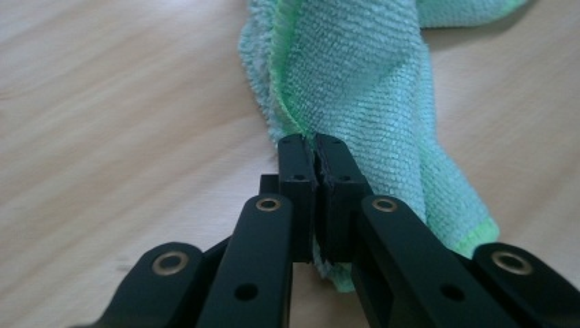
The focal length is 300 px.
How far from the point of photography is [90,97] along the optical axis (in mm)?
131

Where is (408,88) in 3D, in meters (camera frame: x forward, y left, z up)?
(0.102, -0.041, 0.026)

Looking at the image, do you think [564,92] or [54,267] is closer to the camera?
[54,267]

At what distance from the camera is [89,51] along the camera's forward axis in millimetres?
140

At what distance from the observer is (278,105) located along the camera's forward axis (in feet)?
0.349

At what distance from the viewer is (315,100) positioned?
0.107m

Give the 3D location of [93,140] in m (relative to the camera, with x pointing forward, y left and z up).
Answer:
(0.124, 0.083, 0.010)

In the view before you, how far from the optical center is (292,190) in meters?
0.079

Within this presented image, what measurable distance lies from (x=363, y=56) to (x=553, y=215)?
0.093 metres

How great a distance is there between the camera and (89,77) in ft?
0.442

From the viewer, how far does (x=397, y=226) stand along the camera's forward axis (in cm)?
6.7

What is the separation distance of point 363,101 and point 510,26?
0.099m

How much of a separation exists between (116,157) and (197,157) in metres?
0.033

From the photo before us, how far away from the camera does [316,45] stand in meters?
0.102

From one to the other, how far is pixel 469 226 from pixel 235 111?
0.097 m

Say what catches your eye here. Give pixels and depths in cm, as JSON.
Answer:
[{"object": "cloth", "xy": [363, 96], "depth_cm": 10.4}]

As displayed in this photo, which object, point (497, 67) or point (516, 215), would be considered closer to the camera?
point (516, 215)
